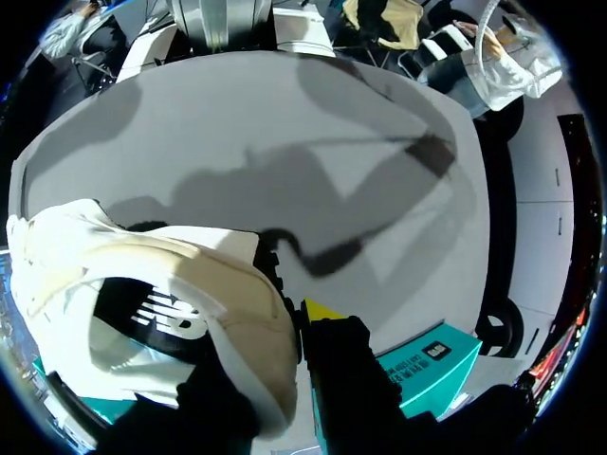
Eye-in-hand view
If I'm looking through this camera, how far away is point (312, 214)? No need to be exact. Spell it out.
Two hundred ninety millimetres

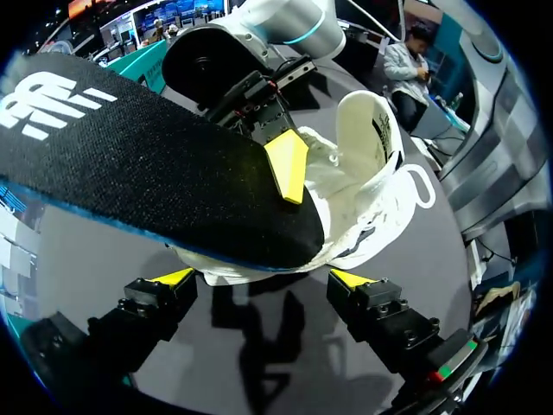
If I'm looking through this camera, how far away is point (231, 188)? No need to be exact. Spell it out.
Seventy-two millimetres

